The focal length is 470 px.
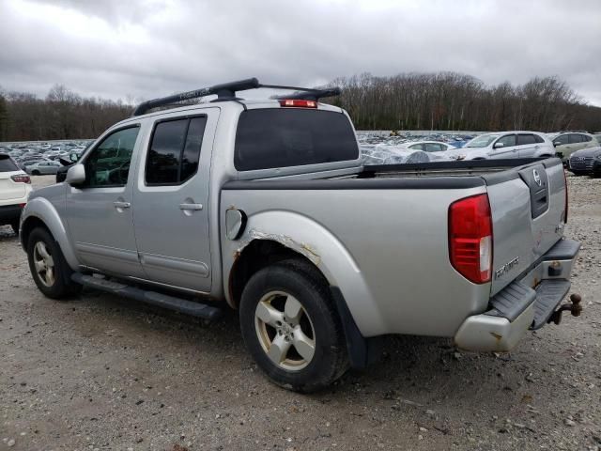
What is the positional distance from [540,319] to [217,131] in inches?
95.1

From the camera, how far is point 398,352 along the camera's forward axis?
3.65m

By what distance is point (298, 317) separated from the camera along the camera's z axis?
2.95 metres

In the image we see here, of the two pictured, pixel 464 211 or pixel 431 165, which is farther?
pixel 431 165

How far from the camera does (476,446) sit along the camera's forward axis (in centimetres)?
250

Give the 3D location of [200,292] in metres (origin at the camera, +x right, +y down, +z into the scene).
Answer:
(-0.75, 0.51, 3.53)

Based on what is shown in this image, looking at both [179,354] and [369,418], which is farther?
[179,354]

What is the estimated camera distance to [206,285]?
3.45m

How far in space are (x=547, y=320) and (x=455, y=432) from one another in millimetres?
877

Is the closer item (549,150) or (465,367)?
(465,367)

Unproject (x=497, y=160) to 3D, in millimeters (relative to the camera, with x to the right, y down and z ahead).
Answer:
(1684, -559, 4008)

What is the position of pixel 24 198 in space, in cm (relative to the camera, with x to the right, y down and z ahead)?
(-517, -50, 877)

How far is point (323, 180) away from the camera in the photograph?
9.12 ft

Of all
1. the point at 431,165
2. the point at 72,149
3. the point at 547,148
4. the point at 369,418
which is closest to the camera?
the point at 369,418

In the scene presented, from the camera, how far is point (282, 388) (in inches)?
124

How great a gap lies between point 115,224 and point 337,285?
2288 mm

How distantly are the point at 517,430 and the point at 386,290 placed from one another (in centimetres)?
111

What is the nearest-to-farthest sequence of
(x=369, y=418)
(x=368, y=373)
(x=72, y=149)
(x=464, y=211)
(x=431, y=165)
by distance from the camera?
(x=464, y=211) → (x=369, y=418) → (x=368, y=373) → (x=431, y=165) → (x=72, y=149)

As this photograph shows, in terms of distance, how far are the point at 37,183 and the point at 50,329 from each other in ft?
85.2

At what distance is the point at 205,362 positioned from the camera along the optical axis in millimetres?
3605

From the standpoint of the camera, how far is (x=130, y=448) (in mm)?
2602

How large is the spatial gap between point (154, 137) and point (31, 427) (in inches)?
87.3

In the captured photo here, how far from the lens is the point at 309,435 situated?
2662mm
